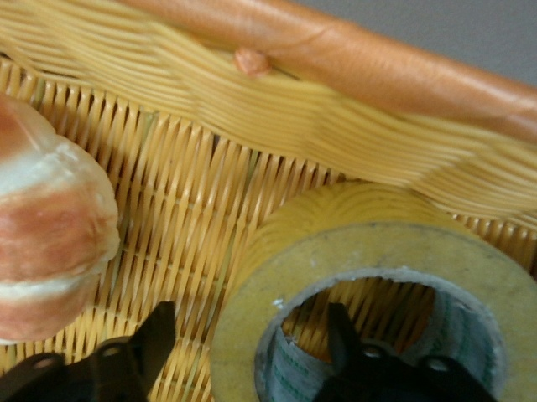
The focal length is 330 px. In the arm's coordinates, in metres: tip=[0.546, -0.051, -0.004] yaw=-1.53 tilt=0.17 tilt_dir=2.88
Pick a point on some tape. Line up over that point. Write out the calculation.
Tape: at (368, 243)
Where the gripper would land: (250, 327)
Error right in the image: about 0.042 m
Error up in the image: about 0.067 m
Image right, in the arm's axes = (cos(yaw), sin(yaw)) = (cos(-1.53), sin(-1.53)) = (0.041, -0.999)
Image up, in the arm's axes = (-sin(yaw), cos(yaw)) = (0.999, 0.041)
Move = error right * image right + error up * image up = 0.042 * (0.041, -0.999) + 0.067 * (0.999, 0.041) = (0.069, -0.039) m
New position = tip + move = (0.546, -0.051) + (0.069, -0.039) = (0.615, -0.090) m
Length of the move = sqrt(0.069^2 + (-0.039)^2) = 0.079 m
Lined up to begin with (within 0.02 m)? 0.079 >= 0.02, so no
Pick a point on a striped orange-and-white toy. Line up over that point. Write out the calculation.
Striped orange-and-white toy: at (50, 251)
Where the gripper would land: (250, 327)
Error right in the image: about -0.056 m
Error up in the image: about 0.062 m
Image right, in the arm's axes = (cos(yaw), sin(yaw)) = (cos(-1.53), sin(-1.53)) = (0.041, -0.999)
Image up, in the arm's axes = (-sin(yaw), cos(yaw)) = (0.999, 0.041)
Move = error right * image right + error up * image up = -0.056 * (0.041, -0.999) + 0.062 * (0.999, 0.041) = (0.060, 0.058) m
New position = tip + move = (0.546, -0.051) + (0.060, 0.058) = (0.606, 0.007) m
Length of the move = sqrt(0.060^2 + 0.058^2) = 0.083 m
Lined up to begin with (within 0.02 m)? 0.083 >= 0.02, so no
